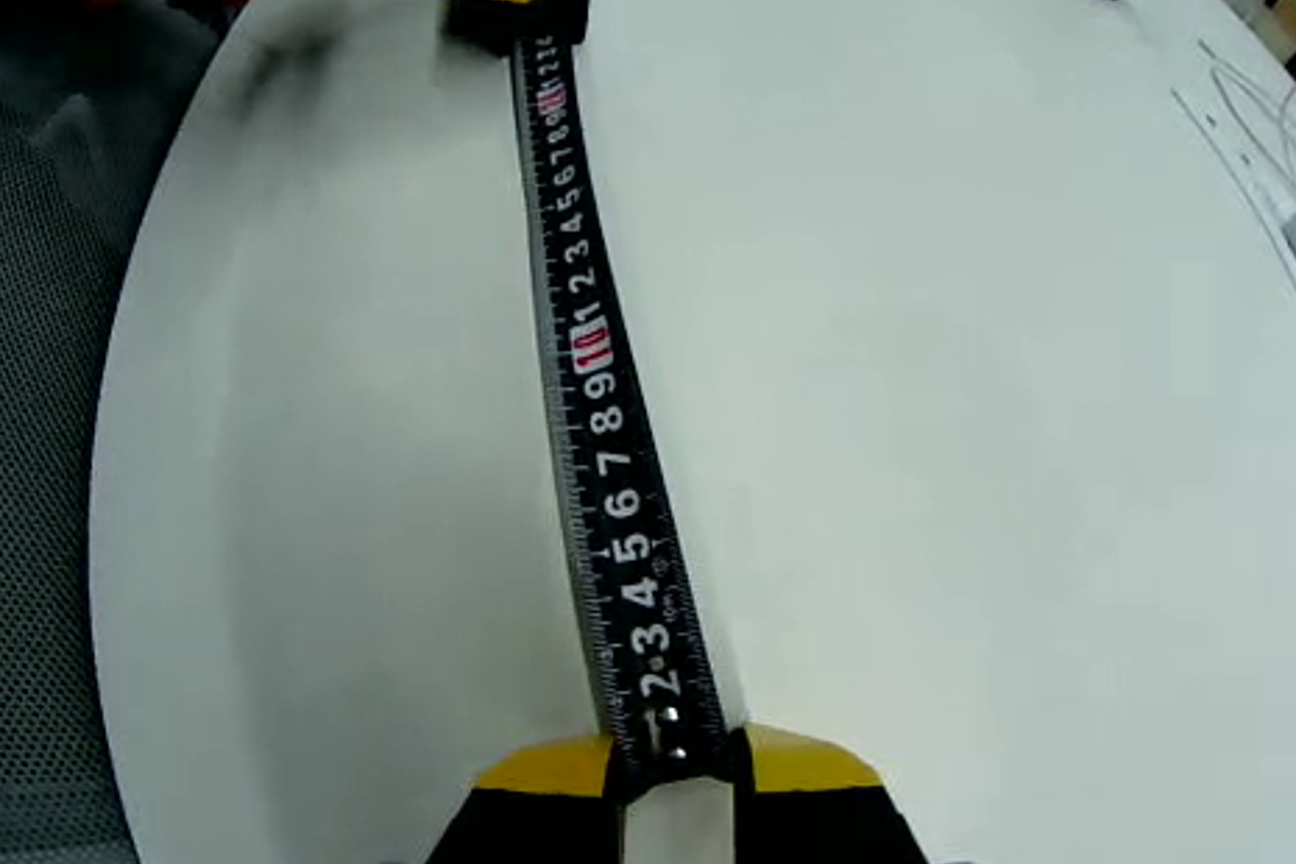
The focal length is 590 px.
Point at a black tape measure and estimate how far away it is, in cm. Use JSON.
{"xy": [625, 558], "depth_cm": 12.6}
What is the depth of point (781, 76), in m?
0.186
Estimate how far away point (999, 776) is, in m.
0.121
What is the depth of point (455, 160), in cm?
17.2
